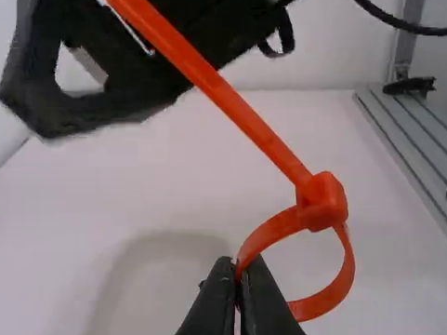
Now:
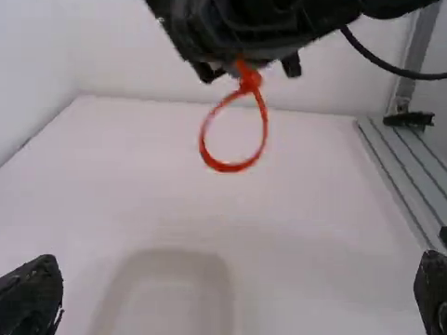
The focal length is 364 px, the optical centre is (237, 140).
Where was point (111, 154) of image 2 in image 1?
[108, 147]
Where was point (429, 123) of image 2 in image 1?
[431, 88]
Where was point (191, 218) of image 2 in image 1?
[192, 202]
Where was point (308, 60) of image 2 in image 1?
[302, 35]
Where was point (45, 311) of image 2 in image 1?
on the gripper
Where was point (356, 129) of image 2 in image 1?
[356, 102]
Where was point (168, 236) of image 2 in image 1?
[170, 222]
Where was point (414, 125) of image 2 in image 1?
[416, 91]
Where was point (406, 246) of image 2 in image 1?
[414, 212]
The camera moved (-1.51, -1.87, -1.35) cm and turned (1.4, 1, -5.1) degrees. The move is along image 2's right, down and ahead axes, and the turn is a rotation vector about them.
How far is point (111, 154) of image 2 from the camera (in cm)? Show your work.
Same point in image 1: (108, 147)
Lens distortion: small
Without the rotation = (108, 147) rotated by (-1.4, -1, 5.1) degrees = (100, 144)
Disparity in x = 100 − 111 = -11 px
Pixels from centre = 100 − 237 = -137 px
Depth = (focal length × move right − pixels from centre × move ahead) / disparity = (364 × (-1.51) − (-137) × (-1.35)) / (-11) = (-549.64 − 184.95) / (-11) = -734.59 / (-11) = 66.8 cm
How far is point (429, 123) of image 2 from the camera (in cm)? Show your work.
Same point in image 1: (431, 88)
Lens distortion: small
Without the rotation = (431, 88) rotated by (-1.4, -1, 5.1) degrees = (426, 114)
Disparity in y = 114 − 123 = -9 px, too small to triangulate
Estimated depth ≈ 78.6 cm
